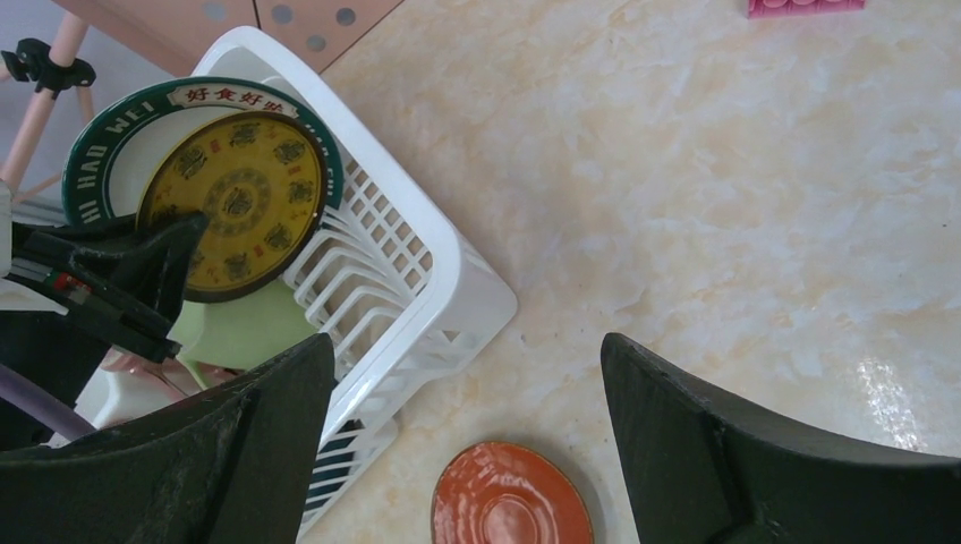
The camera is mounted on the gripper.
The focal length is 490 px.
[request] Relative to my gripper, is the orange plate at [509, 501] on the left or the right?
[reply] Right
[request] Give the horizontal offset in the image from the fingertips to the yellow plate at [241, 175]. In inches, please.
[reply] Left 6.6 in
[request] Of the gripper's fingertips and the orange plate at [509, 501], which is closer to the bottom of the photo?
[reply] The orange plate at [509, 501]
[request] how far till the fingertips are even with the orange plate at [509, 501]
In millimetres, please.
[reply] 16 mm
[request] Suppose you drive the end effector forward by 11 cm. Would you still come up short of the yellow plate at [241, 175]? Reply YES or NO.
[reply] YES
